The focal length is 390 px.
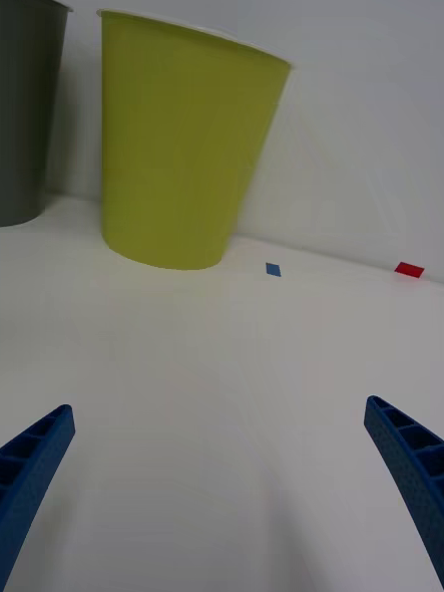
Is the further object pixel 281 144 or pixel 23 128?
pixel 281 144

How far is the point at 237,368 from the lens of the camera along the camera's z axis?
31.6 centimetres

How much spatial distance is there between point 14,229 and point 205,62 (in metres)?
0.274

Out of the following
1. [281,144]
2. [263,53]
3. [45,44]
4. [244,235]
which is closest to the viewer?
[263,53]

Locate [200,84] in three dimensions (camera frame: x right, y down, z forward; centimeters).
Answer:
(-1.9, -18.8, 34.9)

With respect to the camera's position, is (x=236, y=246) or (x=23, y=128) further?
(x=236, y=246)

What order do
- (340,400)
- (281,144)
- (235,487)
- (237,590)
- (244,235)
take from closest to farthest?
(237,590), (235,487), (340,400), (281,144), (244,235)

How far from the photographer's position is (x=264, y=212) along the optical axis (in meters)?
0.599

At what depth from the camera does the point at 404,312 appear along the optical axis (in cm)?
50.0

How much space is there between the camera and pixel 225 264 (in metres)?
0.496

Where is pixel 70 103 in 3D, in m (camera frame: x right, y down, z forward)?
(-0.204, -0.259, 0.525)

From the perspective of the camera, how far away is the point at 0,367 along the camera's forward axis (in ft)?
0.839

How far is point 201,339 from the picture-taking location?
0.341 metres

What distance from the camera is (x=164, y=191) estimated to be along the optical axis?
401 millimetres

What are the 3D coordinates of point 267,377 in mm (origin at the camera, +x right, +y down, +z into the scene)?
(36, 66, 315)

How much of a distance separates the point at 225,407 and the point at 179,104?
268mm

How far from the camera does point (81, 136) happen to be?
54.5 centimetres

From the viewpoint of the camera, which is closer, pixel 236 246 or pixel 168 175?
pixel 168 175

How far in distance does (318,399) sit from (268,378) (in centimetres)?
4.2

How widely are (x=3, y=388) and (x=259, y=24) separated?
1.635ft

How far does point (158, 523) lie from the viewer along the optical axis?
0.192 meters

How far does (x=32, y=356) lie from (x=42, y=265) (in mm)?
142

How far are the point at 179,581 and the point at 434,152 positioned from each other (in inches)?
23.66
